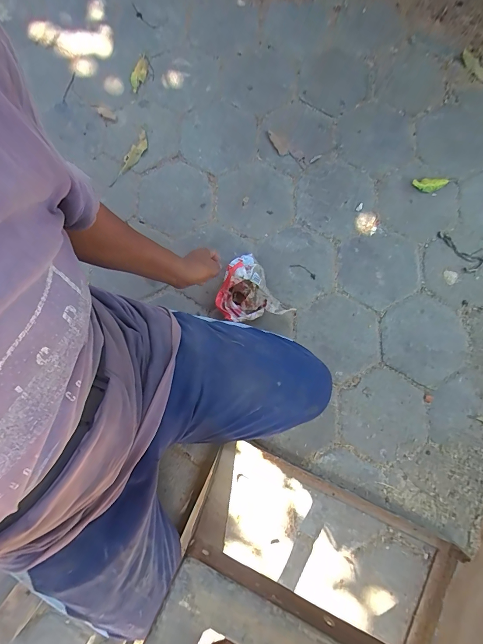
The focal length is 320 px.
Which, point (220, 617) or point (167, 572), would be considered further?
point (167, 572)

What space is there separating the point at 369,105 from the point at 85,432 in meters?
0.96

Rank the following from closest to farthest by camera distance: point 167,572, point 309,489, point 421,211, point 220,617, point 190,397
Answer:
point 220,617 → point 190,397 → point 167,572 → point 309,489 → point 421,211

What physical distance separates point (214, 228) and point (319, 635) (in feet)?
2.49

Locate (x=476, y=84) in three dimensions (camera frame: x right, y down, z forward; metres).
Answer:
(0.574, -0.580, 0.789)

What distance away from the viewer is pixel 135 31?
0.92 meters

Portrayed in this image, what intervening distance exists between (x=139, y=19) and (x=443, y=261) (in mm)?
1073

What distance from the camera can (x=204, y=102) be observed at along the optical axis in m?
0.88

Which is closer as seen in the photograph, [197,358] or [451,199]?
[197,358]

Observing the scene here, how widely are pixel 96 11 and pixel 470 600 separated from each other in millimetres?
1370

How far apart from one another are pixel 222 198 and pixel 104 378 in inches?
24.51

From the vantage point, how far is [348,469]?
71.1 cm

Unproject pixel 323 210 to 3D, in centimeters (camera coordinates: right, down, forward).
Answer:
(20.5, -27.8, 80.7)

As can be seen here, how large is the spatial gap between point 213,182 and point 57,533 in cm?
77.8

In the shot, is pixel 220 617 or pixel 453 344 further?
pixel 453 344

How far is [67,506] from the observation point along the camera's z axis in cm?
33.6

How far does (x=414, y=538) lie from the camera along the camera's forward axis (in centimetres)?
68.5

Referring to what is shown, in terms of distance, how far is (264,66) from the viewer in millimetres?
882

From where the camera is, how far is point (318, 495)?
0.70m

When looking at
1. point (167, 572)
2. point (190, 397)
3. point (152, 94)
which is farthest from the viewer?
point (152, 94)

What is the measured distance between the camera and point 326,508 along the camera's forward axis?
0.70 metres

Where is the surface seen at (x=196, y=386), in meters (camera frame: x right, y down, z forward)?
(-0.067, 0.095, 0.477)

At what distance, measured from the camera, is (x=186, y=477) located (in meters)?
0.71
